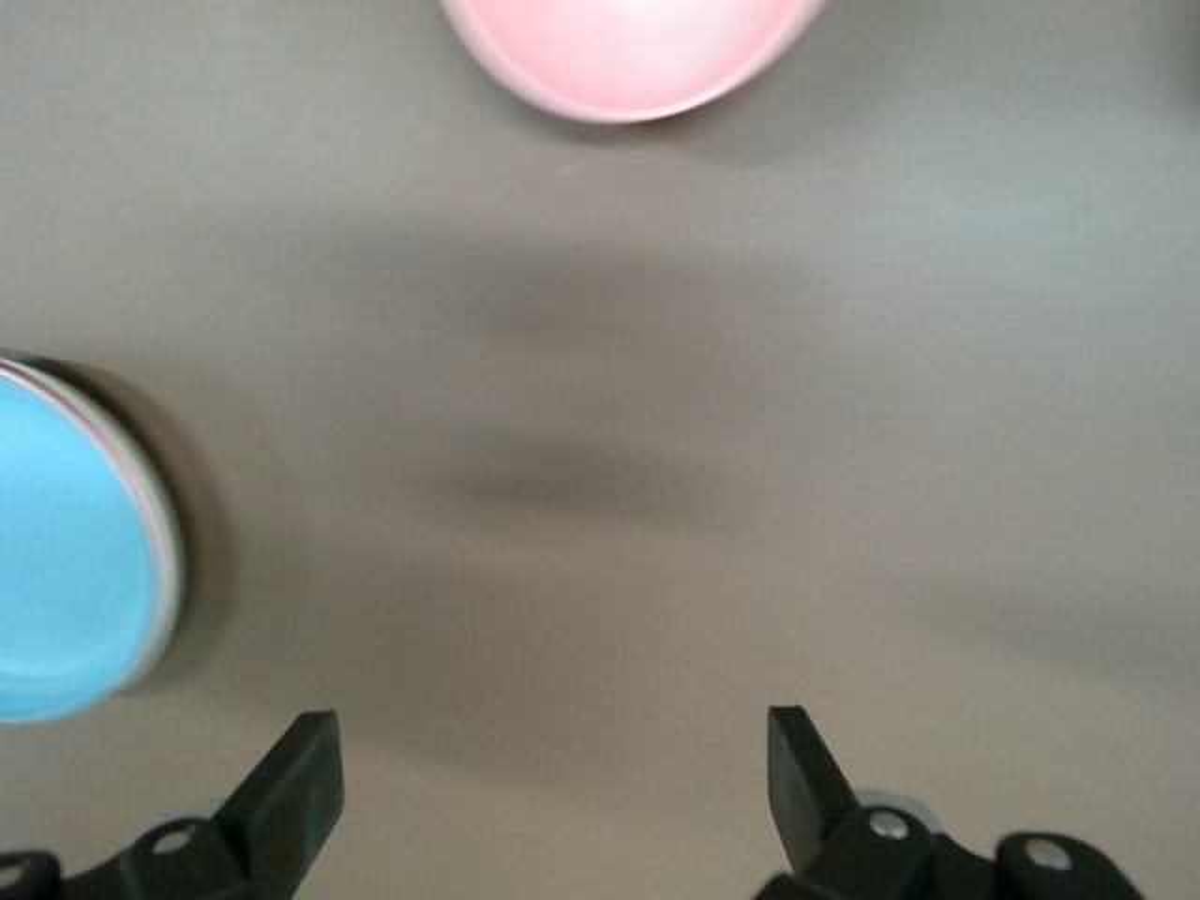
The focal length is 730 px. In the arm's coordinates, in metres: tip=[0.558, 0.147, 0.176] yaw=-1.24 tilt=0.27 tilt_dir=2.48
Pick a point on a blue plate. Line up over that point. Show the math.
Blue plate: pixel (59, 563)
Going straight down, the gripper lands at: (665, 482)
Error right in the image ≈ -0.328 m
Error up in the image ≈ -0.056 m
Image right, in the arm's axes = (cos(yaw), sin(yaw)) = (cos(-1.24), sin(-1.24)) = (0.325, -0.946)
Image up, in the arm's axes = (-sin(yaw), cos(yaw)) = (0.946, 0.325)
Move = error right · image right + error up · image up = -0.328 · (0.325, -0.946) + (-0.056) · (0.946, 0.325) = (-0.160, 0.292) m
Goal = tip + move = (0.558, 0.147) + (-0.160, 0.292) = (0.398, 0.439) m
Length of the move = √((-0.160)² + 0.292²) = 0.333 m
Lined up already (within 0.02 m)? 0.333 ≥ 0.02, so no
